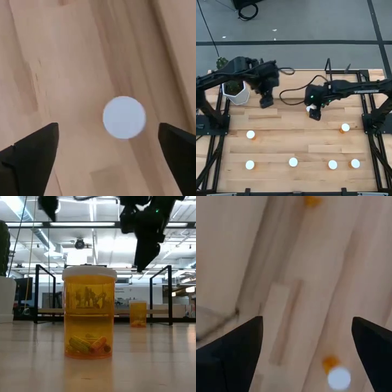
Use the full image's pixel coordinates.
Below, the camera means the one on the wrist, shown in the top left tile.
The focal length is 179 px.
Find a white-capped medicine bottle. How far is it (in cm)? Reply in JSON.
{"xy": [124, 117], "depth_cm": 18.2}
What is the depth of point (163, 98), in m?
0.25
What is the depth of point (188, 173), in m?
0.08
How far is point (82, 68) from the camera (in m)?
0.25
